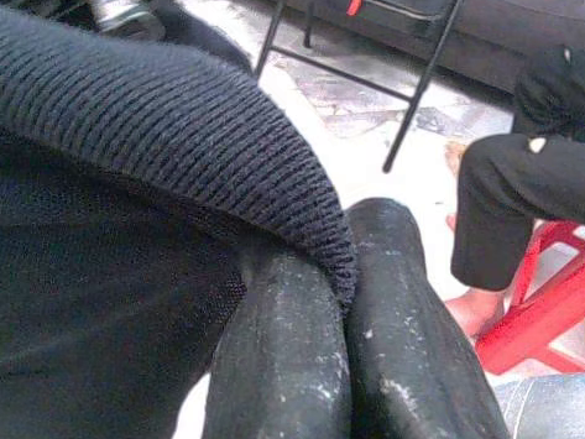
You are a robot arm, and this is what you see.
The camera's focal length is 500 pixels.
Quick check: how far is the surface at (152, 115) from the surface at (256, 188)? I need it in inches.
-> 0.7 inches.
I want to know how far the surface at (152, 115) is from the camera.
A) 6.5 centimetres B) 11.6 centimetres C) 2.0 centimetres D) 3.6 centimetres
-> A
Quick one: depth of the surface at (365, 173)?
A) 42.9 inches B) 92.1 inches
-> A
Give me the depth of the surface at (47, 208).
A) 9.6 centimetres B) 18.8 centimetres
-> A
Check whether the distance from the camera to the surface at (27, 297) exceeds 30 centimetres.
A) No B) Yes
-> A
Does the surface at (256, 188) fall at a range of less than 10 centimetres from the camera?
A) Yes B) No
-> A
